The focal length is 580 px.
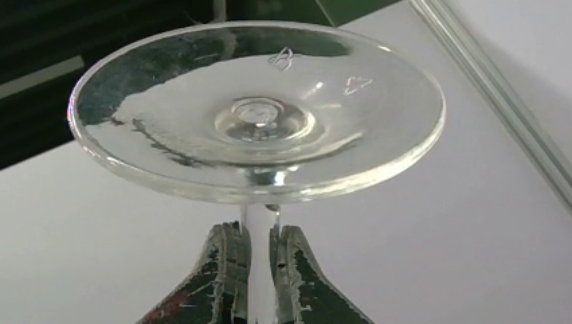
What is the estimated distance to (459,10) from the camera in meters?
0.927

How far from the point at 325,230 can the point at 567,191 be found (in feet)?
1.176

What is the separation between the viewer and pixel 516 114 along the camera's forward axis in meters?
0.884

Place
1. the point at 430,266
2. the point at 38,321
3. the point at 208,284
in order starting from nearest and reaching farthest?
the point at 208,284
the point at 38,321
the point at 430,266

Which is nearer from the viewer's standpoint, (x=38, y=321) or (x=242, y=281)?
(x=242, y=281)

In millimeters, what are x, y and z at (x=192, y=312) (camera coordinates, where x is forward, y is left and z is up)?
(88, 14, -23)

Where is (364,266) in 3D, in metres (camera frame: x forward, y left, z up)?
(0.806, -0.109, -0.145)

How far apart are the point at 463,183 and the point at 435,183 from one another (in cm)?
4.2

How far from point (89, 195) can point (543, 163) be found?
0.667m

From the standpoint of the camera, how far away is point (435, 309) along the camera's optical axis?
78.7cm

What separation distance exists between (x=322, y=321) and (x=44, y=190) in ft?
2.692

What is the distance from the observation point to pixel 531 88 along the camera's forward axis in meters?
0.857

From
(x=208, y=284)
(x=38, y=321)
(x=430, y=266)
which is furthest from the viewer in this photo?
(x=430, y=266)

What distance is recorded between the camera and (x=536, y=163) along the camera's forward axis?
2.873ft

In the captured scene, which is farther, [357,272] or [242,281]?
[357,272]

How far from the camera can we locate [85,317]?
2.492 ft

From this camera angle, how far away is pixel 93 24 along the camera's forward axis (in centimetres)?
228.8

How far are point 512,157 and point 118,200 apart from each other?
1.927 ft

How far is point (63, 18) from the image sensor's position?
218.6cm

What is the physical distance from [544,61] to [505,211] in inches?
8.68

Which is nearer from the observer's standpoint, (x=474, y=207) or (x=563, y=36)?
(x=563, y=36)

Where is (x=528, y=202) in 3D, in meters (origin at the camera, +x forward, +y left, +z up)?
(0.854, -0.356, -0.059)

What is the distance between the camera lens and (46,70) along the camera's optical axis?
7.759 feet
